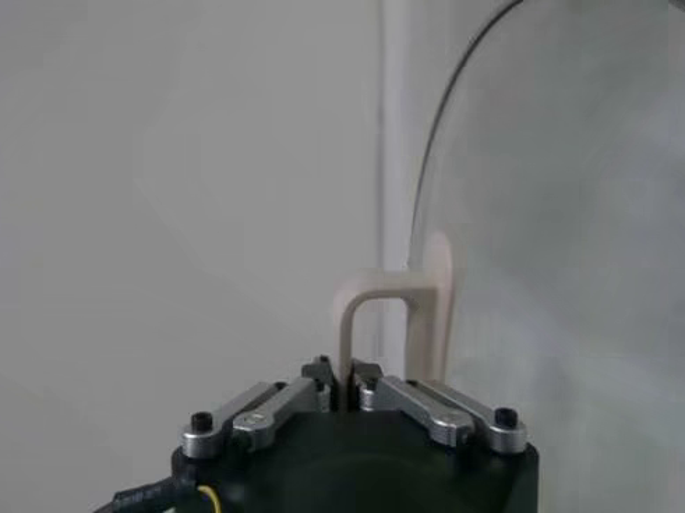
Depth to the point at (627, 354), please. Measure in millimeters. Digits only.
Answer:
193
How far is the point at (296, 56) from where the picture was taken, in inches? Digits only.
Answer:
20.3
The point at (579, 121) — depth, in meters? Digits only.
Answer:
0.215
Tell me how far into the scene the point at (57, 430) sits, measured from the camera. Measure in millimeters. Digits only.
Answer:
561
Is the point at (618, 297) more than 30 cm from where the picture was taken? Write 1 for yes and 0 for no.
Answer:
0
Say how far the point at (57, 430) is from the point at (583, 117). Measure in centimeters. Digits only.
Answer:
65.4
